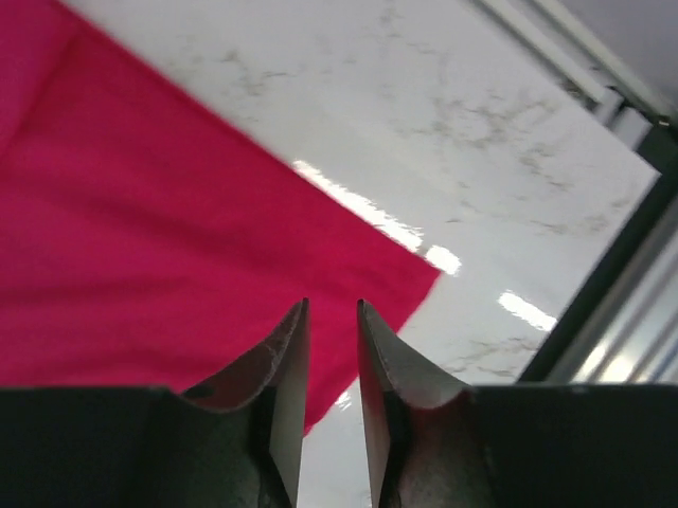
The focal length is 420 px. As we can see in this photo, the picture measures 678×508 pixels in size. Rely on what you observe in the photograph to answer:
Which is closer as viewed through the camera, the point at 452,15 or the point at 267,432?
the point at 267,432

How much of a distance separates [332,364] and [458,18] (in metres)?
0.20

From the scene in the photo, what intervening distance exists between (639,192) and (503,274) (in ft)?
0.34

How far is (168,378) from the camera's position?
22.9 centimetres

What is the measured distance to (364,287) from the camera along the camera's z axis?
0.24m

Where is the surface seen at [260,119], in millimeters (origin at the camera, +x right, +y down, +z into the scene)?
(-39, -69, 209)

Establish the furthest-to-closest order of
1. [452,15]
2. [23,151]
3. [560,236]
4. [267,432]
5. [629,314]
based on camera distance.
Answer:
1. [629,314]
2. [560,236]
3. [452,15]
4. [23,151]
5. [267,432]

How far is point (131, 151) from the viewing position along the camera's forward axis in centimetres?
19.9

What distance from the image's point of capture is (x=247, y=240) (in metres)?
0.22

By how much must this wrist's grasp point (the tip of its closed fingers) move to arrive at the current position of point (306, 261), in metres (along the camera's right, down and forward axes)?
(-0.015, -0.017, 0.080)

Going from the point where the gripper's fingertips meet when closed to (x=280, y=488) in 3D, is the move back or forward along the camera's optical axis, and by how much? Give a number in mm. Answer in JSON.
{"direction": "back", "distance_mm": 62}

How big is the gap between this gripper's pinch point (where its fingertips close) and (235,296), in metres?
0.09

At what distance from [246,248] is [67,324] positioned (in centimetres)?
10.0

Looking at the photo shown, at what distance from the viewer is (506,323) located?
265mm

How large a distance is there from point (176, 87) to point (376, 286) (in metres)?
0.15

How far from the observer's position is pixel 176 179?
0.676 feet

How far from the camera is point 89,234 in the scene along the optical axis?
20.4cm

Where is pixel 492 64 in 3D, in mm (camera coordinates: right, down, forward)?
(85, -104, 224)

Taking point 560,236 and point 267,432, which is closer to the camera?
point 267,432

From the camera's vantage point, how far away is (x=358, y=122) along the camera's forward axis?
219 mm

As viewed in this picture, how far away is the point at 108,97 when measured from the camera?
0.629ft

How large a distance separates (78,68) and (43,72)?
1.5cm

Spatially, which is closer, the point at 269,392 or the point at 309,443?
the point at 269,392

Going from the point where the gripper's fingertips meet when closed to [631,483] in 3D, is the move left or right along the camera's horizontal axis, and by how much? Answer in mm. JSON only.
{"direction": "right", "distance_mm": 23}

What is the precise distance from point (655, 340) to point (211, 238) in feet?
1.01

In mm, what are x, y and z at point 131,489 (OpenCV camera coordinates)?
(-17, 19, 33)

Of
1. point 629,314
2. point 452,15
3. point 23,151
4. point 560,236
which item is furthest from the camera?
point 629,314
